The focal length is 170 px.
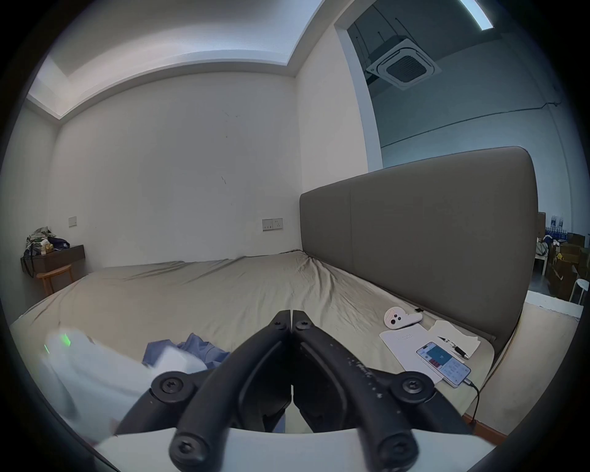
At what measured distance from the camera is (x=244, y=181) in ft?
4.487

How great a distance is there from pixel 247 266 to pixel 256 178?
2.427ft

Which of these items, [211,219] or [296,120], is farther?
[296,120]

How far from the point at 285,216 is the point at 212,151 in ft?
2.807

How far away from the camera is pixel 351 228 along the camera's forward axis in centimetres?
83.6

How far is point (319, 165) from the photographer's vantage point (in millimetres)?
1206

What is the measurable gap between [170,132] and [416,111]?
5802mm

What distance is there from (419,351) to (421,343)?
0.032 meters

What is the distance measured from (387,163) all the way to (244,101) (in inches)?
207.98

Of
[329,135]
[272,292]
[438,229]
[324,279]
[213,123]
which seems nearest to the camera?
[438,229]

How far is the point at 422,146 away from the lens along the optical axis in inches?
142.34

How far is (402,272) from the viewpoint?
0.557m

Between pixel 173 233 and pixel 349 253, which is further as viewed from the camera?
pixel 173 233

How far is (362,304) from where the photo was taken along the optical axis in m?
0.580

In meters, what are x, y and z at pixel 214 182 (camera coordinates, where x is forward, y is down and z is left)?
(1.288, -0.443, 0.659)

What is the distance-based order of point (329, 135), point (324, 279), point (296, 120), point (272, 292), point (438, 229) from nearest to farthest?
point (438, 229)
point (272, 292)
point (324, 279)
point (329, 135)
point (296, 120)

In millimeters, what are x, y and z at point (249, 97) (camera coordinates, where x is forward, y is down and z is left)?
(1272, -1321, 438)

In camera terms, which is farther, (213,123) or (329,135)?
(213,123)

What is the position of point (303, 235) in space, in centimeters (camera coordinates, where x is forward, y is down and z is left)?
(146.7, -1.1, -7.2)

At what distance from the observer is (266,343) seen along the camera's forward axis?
7.1 centimetres

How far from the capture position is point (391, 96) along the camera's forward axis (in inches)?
153.24

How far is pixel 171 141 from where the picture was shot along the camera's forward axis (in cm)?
110.4

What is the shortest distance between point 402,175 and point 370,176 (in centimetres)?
17.1
